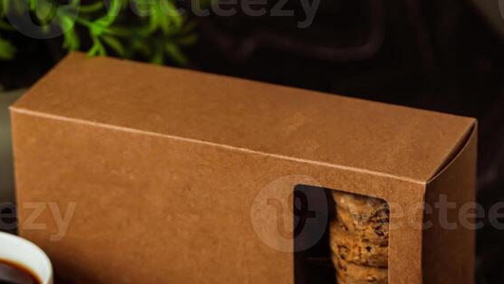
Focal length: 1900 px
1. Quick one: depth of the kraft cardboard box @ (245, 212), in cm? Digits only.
92.6
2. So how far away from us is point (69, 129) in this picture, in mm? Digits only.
949
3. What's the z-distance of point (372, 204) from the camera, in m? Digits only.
0.891
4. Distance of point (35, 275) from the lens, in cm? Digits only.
94.2
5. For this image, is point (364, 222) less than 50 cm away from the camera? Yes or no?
No
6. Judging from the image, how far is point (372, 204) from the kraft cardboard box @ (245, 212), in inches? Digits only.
2.7
